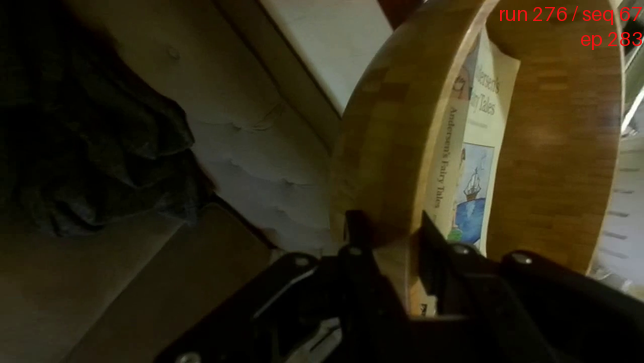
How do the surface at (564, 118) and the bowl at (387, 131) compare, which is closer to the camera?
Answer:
The bowl at (387, 131) is closer to the camera.
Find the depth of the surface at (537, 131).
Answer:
Maybe 0.345 metres.
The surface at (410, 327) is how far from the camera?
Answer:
Close to 0.084 metres.
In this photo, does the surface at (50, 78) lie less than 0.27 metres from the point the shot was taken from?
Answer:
no
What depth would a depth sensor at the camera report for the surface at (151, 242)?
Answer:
0.818 metres.
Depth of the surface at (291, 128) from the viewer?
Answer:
The surface at (291, 128) sits about 0.677 metres away.
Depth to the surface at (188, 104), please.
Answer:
The camera is 0.691 metres from the surface at (188, 104).
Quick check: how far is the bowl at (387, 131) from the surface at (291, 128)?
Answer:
It comes to 0.526 metres.
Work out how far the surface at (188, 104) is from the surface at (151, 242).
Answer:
I'd say 0.330 metres.
